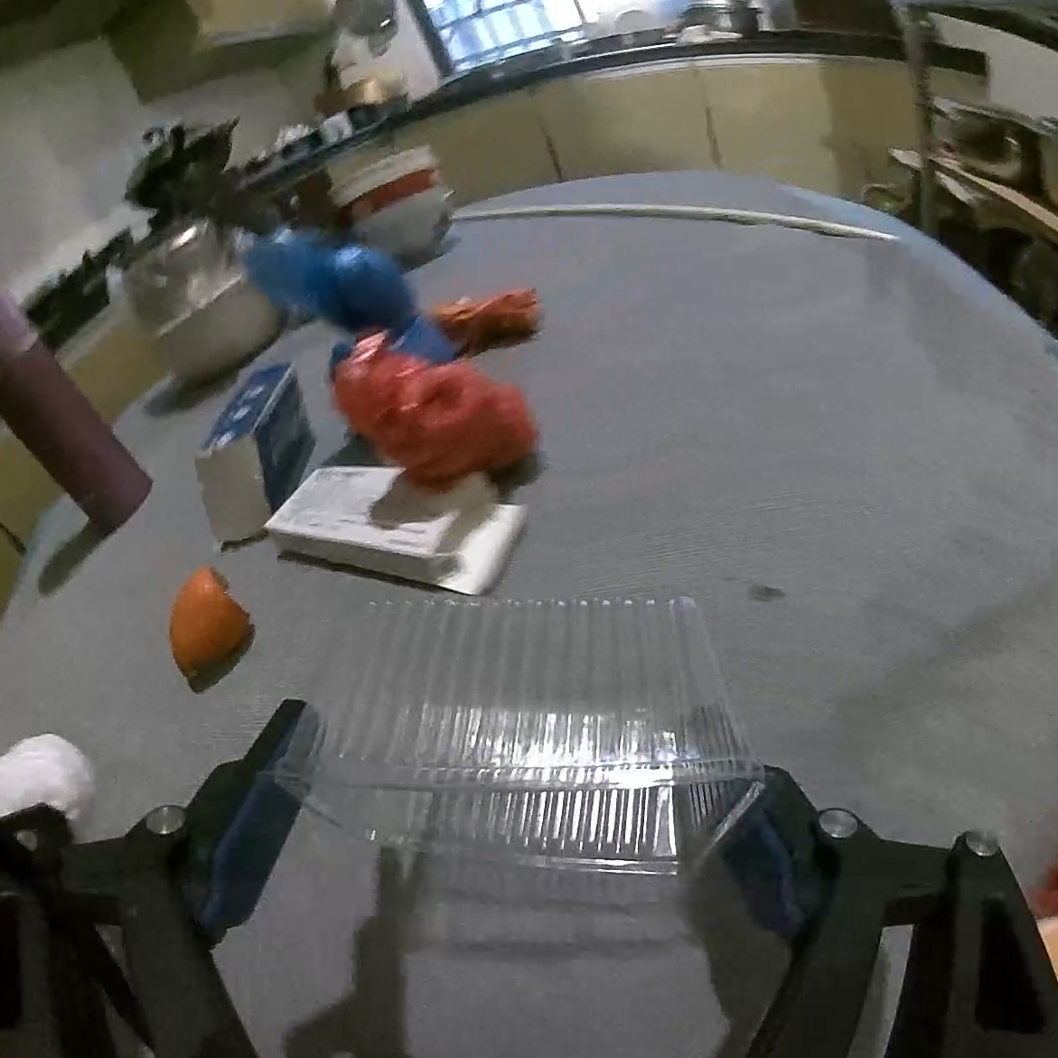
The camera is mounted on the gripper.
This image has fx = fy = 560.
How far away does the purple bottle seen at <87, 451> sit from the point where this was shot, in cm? Around 34.4 cm.
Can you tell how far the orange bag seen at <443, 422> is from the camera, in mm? 206 mm from the camera.
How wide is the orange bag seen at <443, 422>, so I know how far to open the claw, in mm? 49 mm wide.
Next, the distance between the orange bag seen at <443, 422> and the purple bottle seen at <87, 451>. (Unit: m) Best guess: 0.331 m.
